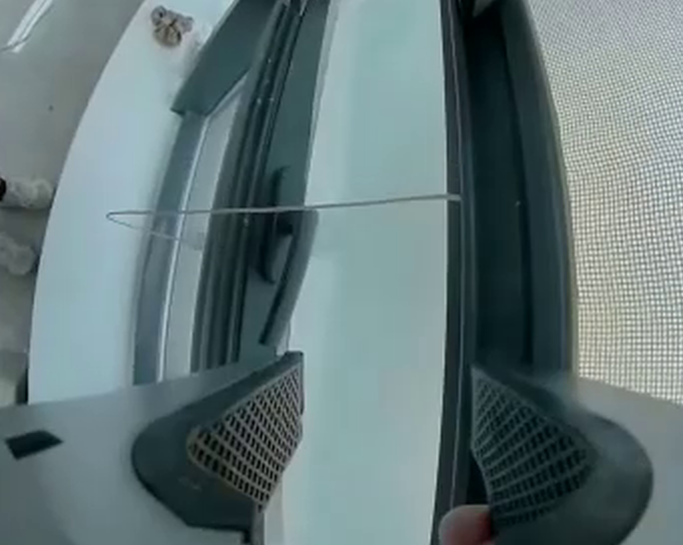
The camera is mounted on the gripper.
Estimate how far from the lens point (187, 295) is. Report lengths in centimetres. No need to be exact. Approximately 76 centimetres.
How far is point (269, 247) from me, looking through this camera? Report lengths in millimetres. Looks like 296 millimetres.
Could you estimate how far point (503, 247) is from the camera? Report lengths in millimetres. Roughly 95 millimetres from the viewpoint.
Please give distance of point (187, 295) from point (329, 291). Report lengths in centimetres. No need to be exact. roughly 62 centimetres
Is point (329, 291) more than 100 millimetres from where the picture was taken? Yes
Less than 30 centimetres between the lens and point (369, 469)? Yes
